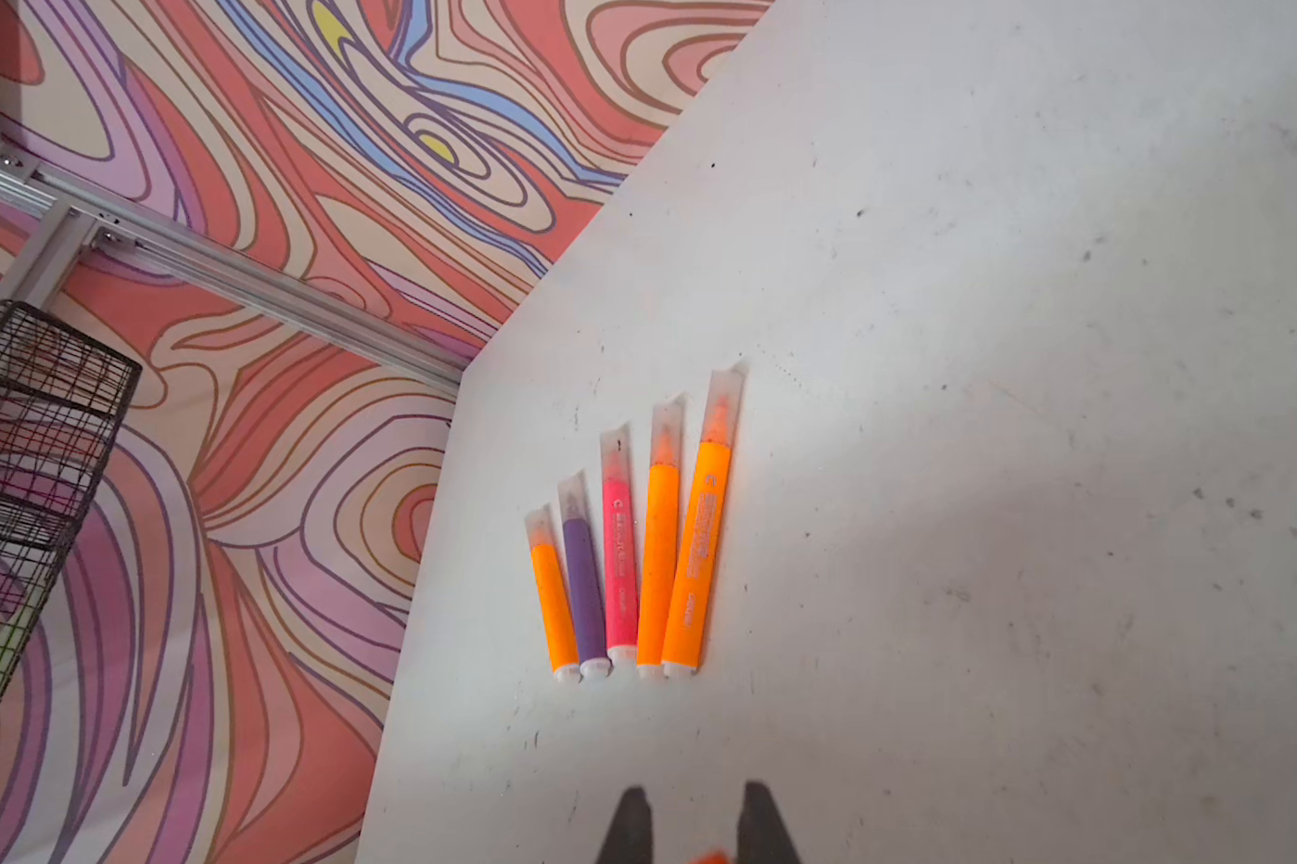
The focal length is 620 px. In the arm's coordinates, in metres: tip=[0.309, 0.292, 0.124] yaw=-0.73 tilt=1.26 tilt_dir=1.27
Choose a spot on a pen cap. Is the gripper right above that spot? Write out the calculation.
Pen cap: at (725, 383)
Going straight down, the gripper lands at: (1030, 846)
Gap right in the picture: about -0.087 m
Gap up in the picture: about 0.189 m
Picture right, in the arm's axes = (cos(yaw), sin(yaw)) = (cos(-0.73), sin(-0.73)) = (0.745, -0.667)
Picture up, in the arm's axes = (-sin(yaw), cos(yaw)) = (0.667, 0.745)
Move = gap right * picture right + gap up * picture up = -0.087 * (0.745, -0.667) + 0.189 * (0.667, 0.745) = (0.061, 0.199) m
New position = tip + move = (0.309, 0.292) + (0.061, 0.199) = (0.370, 0.491) m
Length of the move = sqrt(0.061^2 + 0.199^2) = 0.208 m
Lined up (within 0.02 m)? 0.208 >= 0.02, so no
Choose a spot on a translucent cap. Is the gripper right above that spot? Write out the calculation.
Translucent cap: at (570, 487)
Going straight down, the gripper lands at: (1030, 846)
Gap right in the picture: about -0.231 m
Gap up in the picture: about 0.200 m
Picture right, in the arm's axes = (cos(yaw), sin(yaw)) = (cos(-0.73), sin(-0.73)) = (0.745, -0.667)
Picture up, in the arm's axes = (-sin(yaw), cos(yaw)) = (0.667, 0.745)
Move = gap right * picture right + gap up * picture up = -0.231 * (0.745, -0.667) + 0.200 * (0.667, 0.745) = (-0.039, 0.303) m
New position = tip + move = (0.309, 0.292) + (-0.039, 0.303) = (0.270, 0.595) m
Length of the move = sqrt((-0.039)^2 + 0.303^2) = 0.305 m
Lined up (within 0.02 m)? 0.305 >= 0.02, so no
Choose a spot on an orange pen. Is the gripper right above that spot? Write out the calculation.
Orange pen: at (681, 654)
Going straight down, the gripper lands at: (1030, 846)
Gap right in the picture: about -0.120 m
Gap up in the picture: about 0.071 m
Picture right, in the arm's axes = (cos(yaw), sin(yaw)) = (cos(-0.73), sin(-0.73)) = (0.745, -0.667)
Picture up, in the arm's axes = (-sin(yaw), cos(yaw)) = (0.667, 0.745)
Move = gap right * picture right + gap up * picture up = -0.120 * (0.745, -0.667) + 0.071 * (0.667, 0.745) = (-0.042, 0.133) m
New position = tip + move = (0.309, 0.292) + (-0.042, 0.133) = (0.267, 0.425) m
Length of the move = sqrt((-0.042)^2 + 0.133^2) = 0.139 m
Lined up (within 0.02 m)? 0.139 >= 0.02, so no
